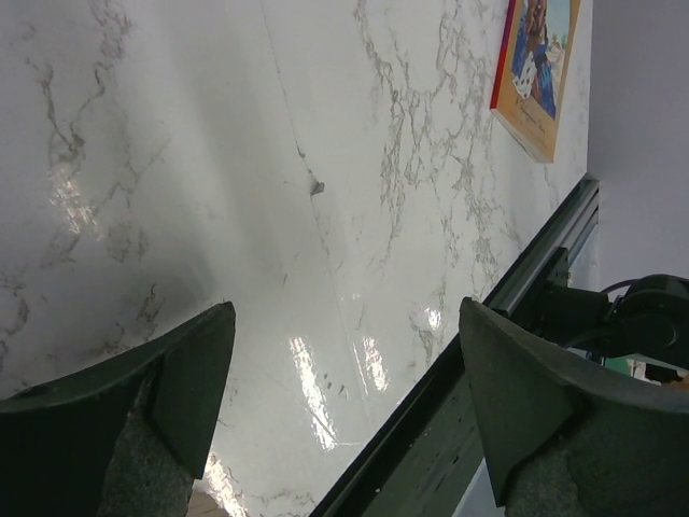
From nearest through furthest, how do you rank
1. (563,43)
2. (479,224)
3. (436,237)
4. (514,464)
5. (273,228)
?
(514,464)
(273,228)
(436,237)
(479,224)
(563,43)

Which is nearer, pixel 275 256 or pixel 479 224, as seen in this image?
pixel 275 256

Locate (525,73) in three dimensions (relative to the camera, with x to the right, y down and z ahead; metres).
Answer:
(0.145, -0.154, 0.345)

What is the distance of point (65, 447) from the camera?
62 mm

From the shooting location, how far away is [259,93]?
160 mm

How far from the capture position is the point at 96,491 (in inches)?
2.79

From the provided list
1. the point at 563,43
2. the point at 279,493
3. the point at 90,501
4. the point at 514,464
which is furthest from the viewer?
the point at 563,43

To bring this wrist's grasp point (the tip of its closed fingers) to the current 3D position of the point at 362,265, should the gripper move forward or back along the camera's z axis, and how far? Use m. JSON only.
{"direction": "forward", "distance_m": 0.073}

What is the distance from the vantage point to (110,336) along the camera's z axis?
13.0 cm

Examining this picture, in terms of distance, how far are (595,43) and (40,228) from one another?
667 millimetres

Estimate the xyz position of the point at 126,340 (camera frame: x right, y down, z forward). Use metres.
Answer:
(-0.072, 0.026, 0.134)

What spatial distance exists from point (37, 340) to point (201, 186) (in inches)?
2.64

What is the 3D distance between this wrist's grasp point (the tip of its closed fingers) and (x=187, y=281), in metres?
0.056

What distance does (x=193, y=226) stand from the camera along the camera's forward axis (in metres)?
0.146

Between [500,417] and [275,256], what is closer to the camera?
[500,417]

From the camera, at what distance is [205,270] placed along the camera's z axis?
152 mm

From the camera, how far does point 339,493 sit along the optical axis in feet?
0.778

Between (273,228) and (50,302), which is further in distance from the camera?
(273,228)

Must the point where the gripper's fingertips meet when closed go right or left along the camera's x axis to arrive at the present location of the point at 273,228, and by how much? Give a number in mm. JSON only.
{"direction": "left", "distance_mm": 30}

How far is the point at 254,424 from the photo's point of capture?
180 millimetres

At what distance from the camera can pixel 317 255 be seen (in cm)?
19.5

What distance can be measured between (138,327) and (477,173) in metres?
0.257

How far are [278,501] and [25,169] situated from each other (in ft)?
0.562

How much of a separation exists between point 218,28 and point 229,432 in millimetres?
152

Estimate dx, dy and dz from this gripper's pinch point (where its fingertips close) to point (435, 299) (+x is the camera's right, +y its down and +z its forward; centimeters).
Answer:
(6.0, 0.9, 14.2)

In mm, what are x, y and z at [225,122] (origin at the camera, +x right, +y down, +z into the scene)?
(-45, -49, 150)

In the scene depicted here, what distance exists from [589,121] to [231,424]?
25.62 inches
